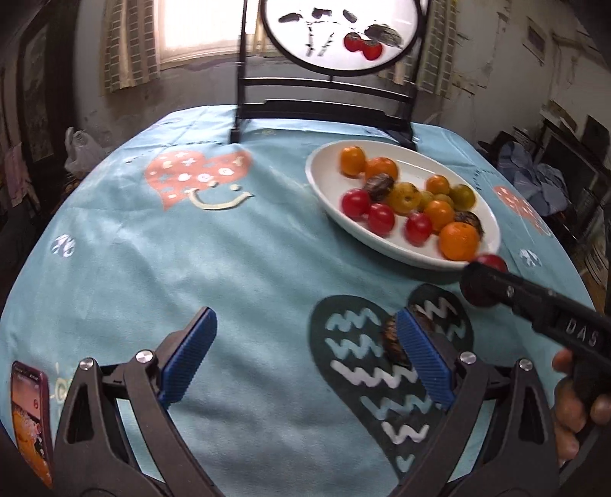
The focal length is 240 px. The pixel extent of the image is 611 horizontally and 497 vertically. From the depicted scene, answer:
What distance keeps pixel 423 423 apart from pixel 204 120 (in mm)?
620

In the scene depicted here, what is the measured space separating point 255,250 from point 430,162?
1.017ft

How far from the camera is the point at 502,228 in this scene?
0.826 ft

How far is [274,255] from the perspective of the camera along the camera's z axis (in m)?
0.202

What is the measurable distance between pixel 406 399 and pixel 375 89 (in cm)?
48.7

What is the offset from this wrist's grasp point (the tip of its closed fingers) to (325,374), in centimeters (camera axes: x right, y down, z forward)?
(1.3, 5.2, 0.7)

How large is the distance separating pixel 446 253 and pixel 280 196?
18.8 cm

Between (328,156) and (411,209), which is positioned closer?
(411,209)

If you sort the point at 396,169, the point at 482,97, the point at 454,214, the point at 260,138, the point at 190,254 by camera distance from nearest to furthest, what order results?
1. the point at 190,254
2. the point at 454,214
3. the point at 396,169
4. the point at 260,138
5. the point at 482,97

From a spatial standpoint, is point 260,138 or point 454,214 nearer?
point 454,214

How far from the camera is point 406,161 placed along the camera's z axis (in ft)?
1.115

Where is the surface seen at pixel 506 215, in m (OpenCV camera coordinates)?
(0.332, -0.044, 0.281)

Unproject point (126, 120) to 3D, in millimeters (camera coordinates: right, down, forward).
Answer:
(-936, -638, 834)

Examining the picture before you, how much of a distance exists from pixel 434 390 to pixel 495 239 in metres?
0.230

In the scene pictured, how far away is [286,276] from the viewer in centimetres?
18.7

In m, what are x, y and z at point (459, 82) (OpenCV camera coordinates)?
(0.790, -0.821, 0.792)

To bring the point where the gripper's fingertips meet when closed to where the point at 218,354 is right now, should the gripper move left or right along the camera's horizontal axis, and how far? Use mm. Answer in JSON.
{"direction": "left", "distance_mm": 58}

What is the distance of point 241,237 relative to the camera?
212mm

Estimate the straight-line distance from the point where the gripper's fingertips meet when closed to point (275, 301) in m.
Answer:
0.047

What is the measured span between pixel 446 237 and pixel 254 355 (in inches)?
7.79

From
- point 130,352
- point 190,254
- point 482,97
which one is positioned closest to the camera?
point 130,352

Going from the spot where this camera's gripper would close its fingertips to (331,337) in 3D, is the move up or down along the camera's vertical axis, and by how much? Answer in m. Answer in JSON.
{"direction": "down", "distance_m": 0.032}

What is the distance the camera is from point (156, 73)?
669mm

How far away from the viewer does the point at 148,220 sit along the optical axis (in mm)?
213

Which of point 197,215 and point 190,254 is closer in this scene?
point 190,254

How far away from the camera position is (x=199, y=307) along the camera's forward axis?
0.520 feet

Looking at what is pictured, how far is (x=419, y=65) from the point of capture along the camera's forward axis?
0.332 meters
